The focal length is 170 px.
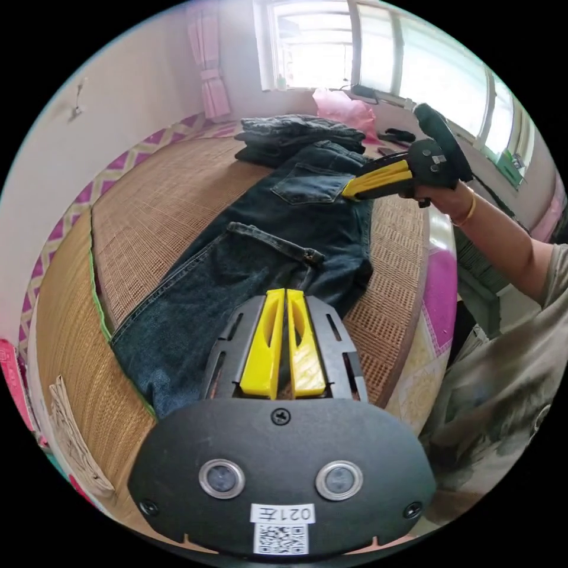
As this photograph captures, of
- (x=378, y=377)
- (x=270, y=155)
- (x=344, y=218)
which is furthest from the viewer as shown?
(x=270, y=155)

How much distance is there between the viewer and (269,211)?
44.6 centimetres

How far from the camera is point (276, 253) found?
38.5cm

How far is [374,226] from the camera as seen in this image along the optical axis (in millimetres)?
458

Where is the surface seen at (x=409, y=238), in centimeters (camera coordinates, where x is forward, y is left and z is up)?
(43.0, -39.4, 16.3)

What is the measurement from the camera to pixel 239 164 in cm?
67.6

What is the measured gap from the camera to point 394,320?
33.1cm

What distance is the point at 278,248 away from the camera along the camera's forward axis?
0.378 metres

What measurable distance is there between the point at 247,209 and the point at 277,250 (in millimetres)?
192

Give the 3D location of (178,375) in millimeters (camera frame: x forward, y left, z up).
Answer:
(280, 225, -180)

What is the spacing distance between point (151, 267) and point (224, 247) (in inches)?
10.96

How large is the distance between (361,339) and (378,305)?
0.306ft

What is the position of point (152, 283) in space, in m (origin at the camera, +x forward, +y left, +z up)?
(0.406, 0.403, 0.018)

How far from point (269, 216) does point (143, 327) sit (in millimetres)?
442

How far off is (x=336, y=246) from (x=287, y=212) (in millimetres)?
169

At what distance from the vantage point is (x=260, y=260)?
385 millimetres

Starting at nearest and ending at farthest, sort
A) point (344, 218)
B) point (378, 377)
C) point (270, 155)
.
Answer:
point (378, 377)
point (344, 218)
point (270, 155)

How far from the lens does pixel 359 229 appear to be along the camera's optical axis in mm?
402

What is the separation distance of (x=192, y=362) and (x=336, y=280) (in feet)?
1.148

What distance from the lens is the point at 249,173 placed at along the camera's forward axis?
623mm

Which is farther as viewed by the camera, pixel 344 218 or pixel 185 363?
pixel 344 218

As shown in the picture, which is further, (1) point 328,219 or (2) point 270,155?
(2) point 270,155

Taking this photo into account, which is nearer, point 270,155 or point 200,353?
point 200,353
